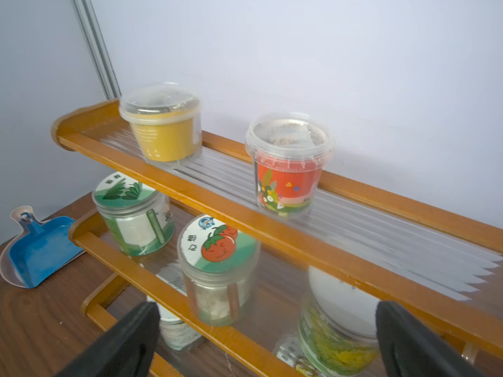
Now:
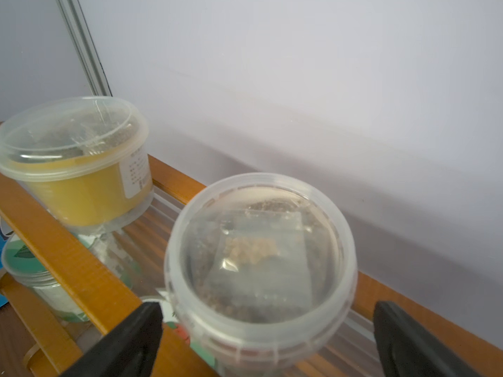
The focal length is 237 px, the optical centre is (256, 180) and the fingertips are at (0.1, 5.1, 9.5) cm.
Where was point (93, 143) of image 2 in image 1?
[177, 105]
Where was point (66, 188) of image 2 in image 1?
[165, 131]
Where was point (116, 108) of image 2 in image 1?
[181, 88]
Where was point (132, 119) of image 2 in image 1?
[195, 95]
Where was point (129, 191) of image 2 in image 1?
[194, 139]
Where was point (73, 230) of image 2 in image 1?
[158, 165]
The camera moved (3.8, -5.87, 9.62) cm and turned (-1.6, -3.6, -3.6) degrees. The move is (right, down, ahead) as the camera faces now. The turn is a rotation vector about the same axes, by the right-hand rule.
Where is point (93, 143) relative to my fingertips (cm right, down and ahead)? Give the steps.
Match in image 1: (177, 105)
Lens distortion: small
Corrected for the turn = (177, 105) rotated by (1.6, 3.6, 3.6) degrees = (198, 95)
Disparity in x = 198 - 93 = 105 px
Pixels from centre = 198 - 256 = -58 px
Depth = (focal length * move right - pixels from centre * move ahead) / disparity = (237 * 3.8 - (-58) * 9.62) / 105 = (900.6 - (-557.96)) / 105 = 1458.56 / 105 = 13.9 cm
Right of the camera: about -9.6 cm
Down from the camera: about -2.0 cm
From the fingertips = (right, down, depth) - fingertips = (-9.6, -2.0, 13.9) - (0.1, 5.1, 9.5) = (-9.7, -7.1, 4.4) cm
Between the fingers? no
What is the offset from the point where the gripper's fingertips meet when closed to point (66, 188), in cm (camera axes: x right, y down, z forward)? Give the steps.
Match in image 1: (165, 131)
Lens distortion: small
Corrected for the turn = (165, 131) rotated by (1.6, 3.6, 3.6) degrees = (185, 120)
Disparity in x = 185 - 66 = 119 px
Pixels from centre = 185 - 256 = -71 px
Depth = (focal length * move right - pixels from centre * move ahead) / disparity = (237 * 3.8 - (-71) * 9.62) / 119 = (900.6 - (-683.02)) / 119 = 1583.62 / 119 = 13.3 cm
Right of the camera = (x - centre x) * depth / focal length = (66 - 256) * 13.3 / 237 = -10.7 cm
Down from the camera = (y - centre y) * depth / focal length = (188 - 180) * 13.3 / 237 = 0.4 cm
From the fingertips = (right, down, depth) - fingertips = (-10.7, 0.4, 13.3) - (0.1, 5.1, 9.5) = (-10.8, -4.7, 3.8) cm
Between the fingers? no
